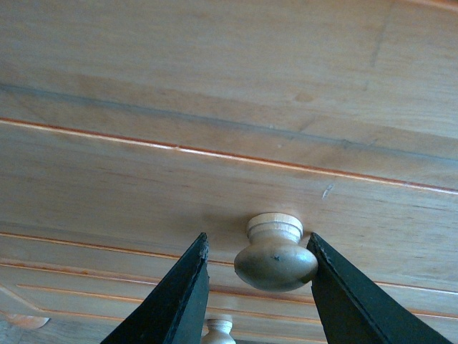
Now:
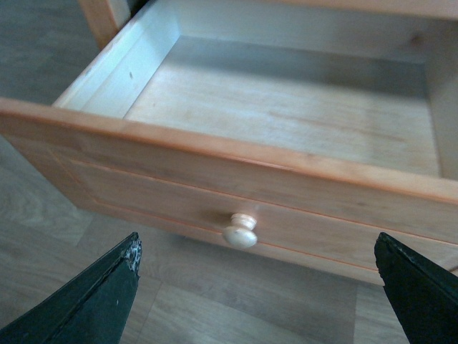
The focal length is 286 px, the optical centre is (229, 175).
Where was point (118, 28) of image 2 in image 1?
out of view
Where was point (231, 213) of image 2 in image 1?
moved
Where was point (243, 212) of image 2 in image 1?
moved
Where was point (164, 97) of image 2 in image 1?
out of view
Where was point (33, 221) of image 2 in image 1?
out of view
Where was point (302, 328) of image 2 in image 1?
out of view
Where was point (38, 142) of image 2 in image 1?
out of view
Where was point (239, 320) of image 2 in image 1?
out of view
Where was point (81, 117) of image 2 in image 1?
out of view
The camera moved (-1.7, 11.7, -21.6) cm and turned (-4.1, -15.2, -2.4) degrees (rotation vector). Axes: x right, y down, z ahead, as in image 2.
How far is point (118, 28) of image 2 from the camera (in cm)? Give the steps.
Same point in image 1: out of view, so can't triangulate
Depth by eye ≈ 31.0 cm
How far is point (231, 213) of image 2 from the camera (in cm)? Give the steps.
Same point in image 1: it moved, so can't triangulate
Depth by eye ≈ 20.8 cm
